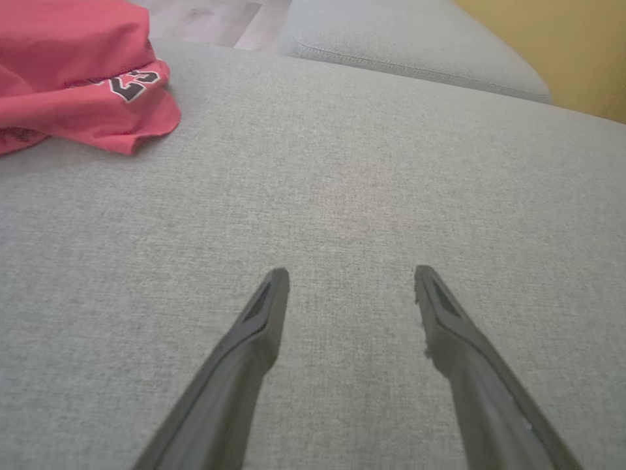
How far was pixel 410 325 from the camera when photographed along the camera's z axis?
152mm

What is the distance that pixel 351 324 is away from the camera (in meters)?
0.15

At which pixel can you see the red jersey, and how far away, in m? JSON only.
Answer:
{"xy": [44, 72], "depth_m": 0.212}

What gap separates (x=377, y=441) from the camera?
123mm

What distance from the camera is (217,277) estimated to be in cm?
16.1

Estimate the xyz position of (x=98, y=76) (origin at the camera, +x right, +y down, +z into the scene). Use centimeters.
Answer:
(-14.3, -10.6, 23.0)

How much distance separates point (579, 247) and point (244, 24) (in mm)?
1924

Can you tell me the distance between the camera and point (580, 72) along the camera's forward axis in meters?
0.58

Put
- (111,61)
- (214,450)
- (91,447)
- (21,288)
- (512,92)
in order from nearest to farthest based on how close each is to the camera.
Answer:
(214,450)
(91,447)
(21,288)
(111,61)
(512,92)

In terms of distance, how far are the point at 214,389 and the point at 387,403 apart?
9.4cm

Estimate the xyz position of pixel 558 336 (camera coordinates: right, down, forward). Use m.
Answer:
(0.130, 0.054, 0.152)

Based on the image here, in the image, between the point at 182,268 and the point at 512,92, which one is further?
the point at 512,92

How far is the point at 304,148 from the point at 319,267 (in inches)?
4.05

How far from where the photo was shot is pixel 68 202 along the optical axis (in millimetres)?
184

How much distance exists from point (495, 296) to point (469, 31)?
2.541 ft

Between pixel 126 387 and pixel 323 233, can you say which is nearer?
pixel 126 387

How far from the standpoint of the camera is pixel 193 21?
63.52 inches

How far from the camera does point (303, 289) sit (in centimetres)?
16.0
